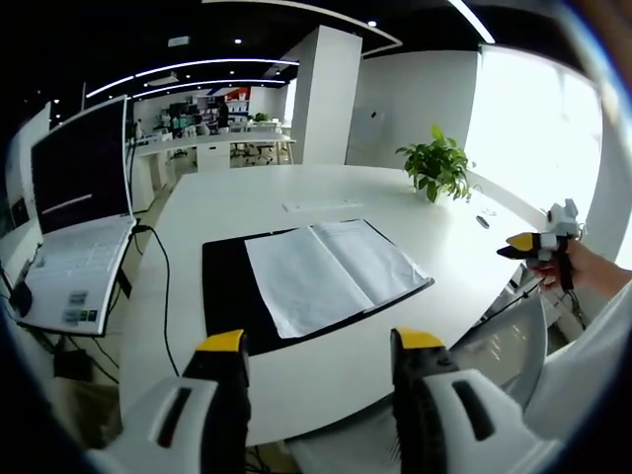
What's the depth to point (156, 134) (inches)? 142.0 inches
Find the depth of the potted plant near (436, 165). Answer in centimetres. 81.8 centimetres
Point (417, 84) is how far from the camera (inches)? 87.6 inches
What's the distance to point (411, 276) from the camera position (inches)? 17.2 inches
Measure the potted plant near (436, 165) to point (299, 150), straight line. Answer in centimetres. 247.5 centimetres
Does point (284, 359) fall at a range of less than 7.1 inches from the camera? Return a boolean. False
